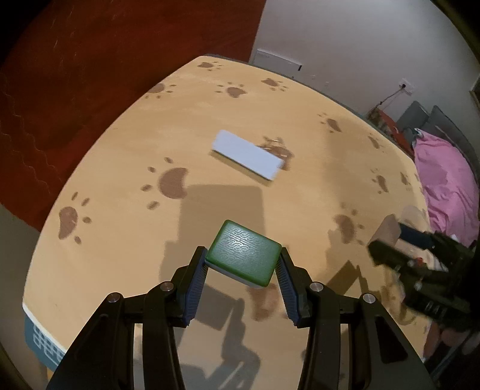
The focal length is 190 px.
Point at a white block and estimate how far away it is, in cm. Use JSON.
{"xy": [247, 155], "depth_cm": 22.6}
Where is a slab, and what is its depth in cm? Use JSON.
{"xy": [388, 229], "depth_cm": 14.7}
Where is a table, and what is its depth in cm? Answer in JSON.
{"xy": [120, 179], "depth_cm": 19.7}
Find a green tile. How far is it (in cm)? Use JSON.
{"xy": [244, 251], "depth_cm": 10.1}
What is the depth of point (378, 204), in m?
0.273
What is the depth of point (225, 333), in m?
0.153
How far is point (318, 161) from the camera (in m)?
0.276
